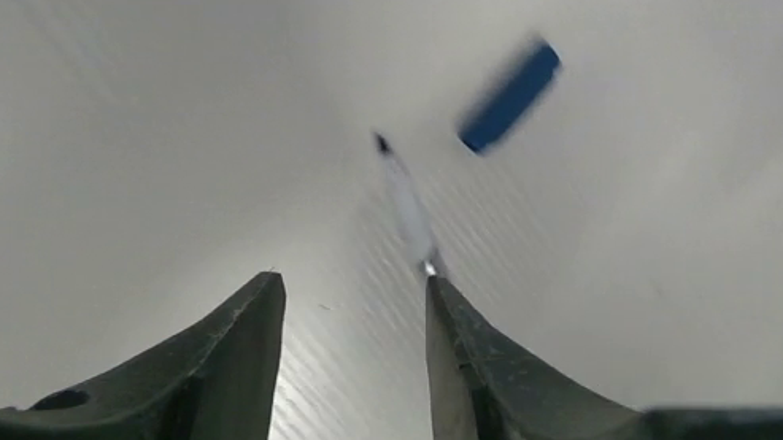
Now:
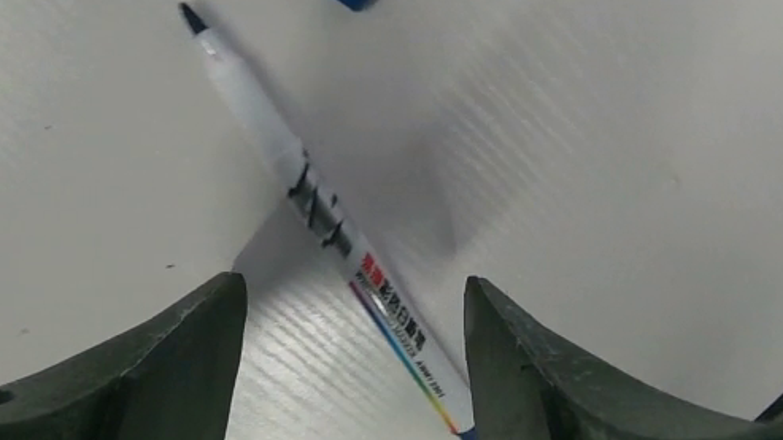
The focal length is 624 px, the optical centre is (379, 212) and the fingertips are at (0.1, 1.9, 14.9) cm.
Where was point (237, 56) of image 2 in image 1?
[404, 174]
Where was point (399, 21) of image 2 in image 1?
[502, 167]
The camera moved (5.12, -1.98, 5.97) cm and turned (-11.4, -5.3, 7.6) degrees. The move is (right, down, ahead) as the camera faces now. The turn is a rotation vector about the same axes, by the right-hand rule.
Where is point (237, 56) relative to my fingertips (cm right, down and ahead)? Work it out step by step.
In image 1: (404, 174)
Lens distortion: small
Corrected for the turn = (404, 174) rotated by (11.4, 5.3, -7.6) degrees = (450, 39)
Disparity in x = 450 - 237 = 213 px
Pixels from centre = 450 - 379 = 71 px
Depth = (focal length * move right - pixels from centre * move ahead) / disparity = (624 * 5.12 - 71 * 5.97) / 213 = (3194.88 - 423.87) / 213 = 2771.01 / 213 = 13.0 cm
Right of the camera = (x - centre x) * depth / focal length = (237 - 379) * 13.0 / 624 = -3.0 cm
Down from the camera = (y - centre y) * depth / focal length = (56 - 212) * 13.0 / 624 = -3.2 cm
From the fingertips = (right, down, depth) - fingertips = (-3.0, -3.2, 13.0) - (0.1, 1.9, 14.9) = (-3.1, -5.1, -1.9) cm
Between the fingers? no
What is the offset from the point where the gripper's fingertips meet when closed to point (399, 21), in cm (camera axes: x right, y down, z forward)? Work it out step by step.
In image 1: (502, 167)
Lens distortion: small
Corrected for the turn = (502, 167) rotated by (11.4, 5.3, -7.6) degrees = (553, 15)
Disparity in x = 553 - 399 = 154 px
Pixels from centre = 553 - 379 = 174 px
Depth = (focal length * move right - pixels from centre * move ahead) / disparity = (624 * 5.12 - 174 * 5.97) / 154 = (3194.88 - 1038.78) / 154 = 2156.1 / 154 = 14.0 cm
Right of the camera = (x - centre x) * depth / focal length = (399 - 379) * 14.0 / 624 = 0.4 cm
Down from the camera = (y - centre y) * depth / focal length = (21 - 212) * 14.0 / 624 = -4.3 cm
From the fingertips = (right, down, depth) - fingertips = (0.4, -4.3, 14.0) - (0.1, 1.9, 14.9) = (0.3, -6.2, -0.9) cm
Between the fingers? no
